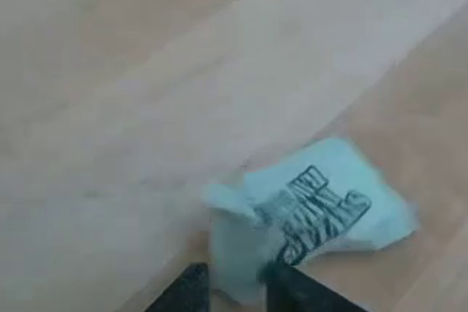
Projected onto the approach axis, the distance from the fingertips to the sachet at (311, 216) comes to 0.010 meters.
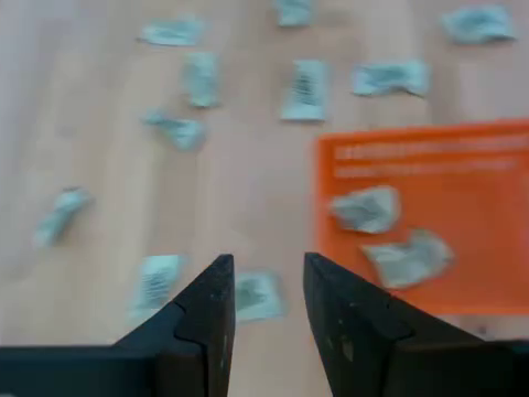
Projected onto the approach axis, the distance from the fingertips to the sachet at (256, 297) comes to 0.125 meters.
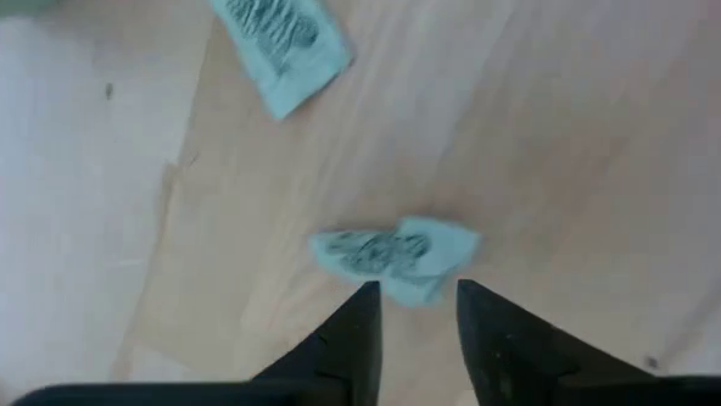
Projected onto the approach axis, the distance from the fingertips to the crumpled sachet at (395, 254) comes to 0.034 meters.
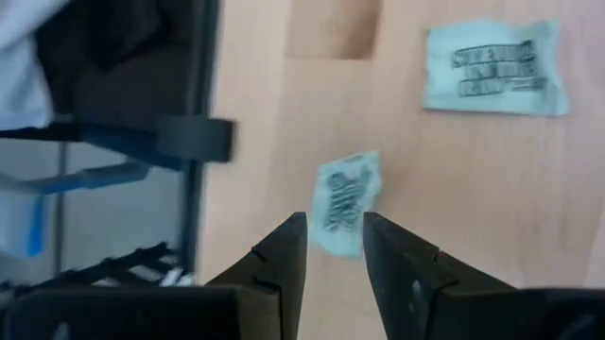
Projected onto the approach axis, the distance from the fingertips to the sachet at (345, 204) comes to 0.037 meters.
